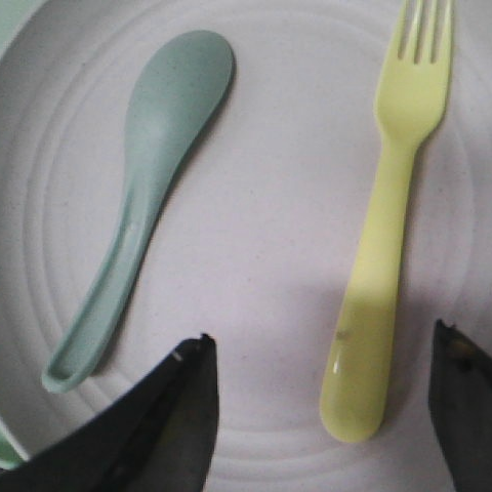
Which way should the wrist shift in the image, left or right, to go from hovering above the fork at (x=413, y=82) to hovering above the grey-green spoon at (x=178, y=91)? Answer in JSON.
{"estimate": "left"}
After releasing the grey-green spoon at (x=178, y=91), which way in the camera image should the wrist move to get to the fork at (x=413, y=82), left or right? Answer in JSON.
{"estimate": "right"}
